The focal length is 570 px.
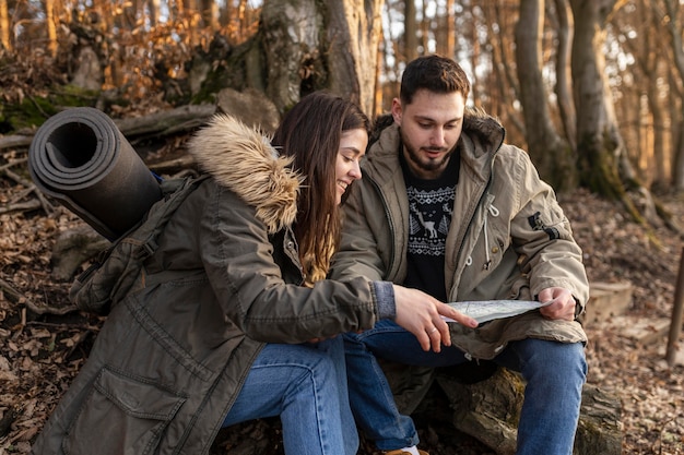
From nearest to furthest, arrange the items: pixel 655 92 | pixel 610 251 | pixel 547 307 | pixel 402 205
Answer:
1. pixel 547 307
2. pixel 402 205
3. pixel 610 251
4. pixel 655 92

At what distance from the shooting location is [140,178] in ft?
8.59

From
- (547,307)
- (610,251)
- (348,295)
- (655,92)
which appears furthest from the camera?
(655,92)

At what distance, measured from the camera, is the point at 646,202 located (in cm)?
912

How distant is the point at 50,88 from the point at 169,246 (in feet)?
11.9

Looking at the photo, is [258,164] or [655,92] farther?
[655,92]

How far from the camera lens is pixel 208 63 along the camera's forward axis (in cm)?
507

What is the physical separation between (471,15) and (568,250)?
52.8ft

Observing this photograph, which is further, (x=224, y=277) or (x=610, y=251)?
(x=610, y=251)

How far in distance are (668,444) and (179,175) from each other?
12.6 feet

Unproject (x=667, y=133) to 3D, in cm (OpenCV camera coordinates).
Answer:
(1639, -474, 2872)

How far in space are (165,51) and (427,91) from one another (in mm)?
3408

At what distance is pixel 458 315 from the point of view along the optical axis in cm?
223

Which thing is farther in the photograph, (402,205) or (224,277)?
(402,205)

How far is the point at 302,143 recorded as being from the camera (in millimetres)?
2484

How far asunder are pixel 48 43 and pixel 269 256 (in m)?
5.59

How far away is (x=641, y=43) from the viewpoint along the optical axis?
18.1 metres

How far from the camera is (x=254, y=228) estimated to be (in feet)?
7.26

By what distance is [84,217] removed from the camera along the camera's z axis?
2602 mm

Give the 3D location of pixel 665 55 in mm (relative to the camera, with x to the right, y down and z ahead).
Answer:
(8921, -4754, 15688)

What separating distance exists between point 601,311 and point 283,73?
14.1ft

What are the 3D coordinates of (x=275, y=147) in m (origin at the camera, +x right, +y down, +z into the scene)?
(-0.29, -0.35, 2.51)

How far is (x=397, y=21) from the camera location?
15.9 meters
